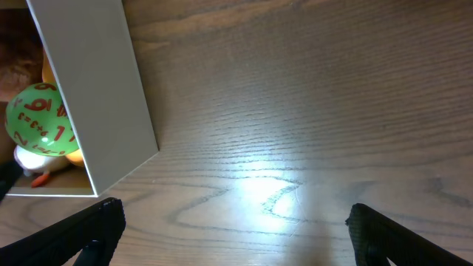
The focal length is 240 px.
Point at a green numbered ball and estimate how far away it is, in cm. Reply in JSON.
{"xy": [38, 126], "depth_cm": 19.3}
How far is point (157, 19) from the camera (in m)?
0.254
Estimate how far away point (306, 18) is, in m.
0.218
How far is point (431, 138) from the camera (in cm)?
22.2
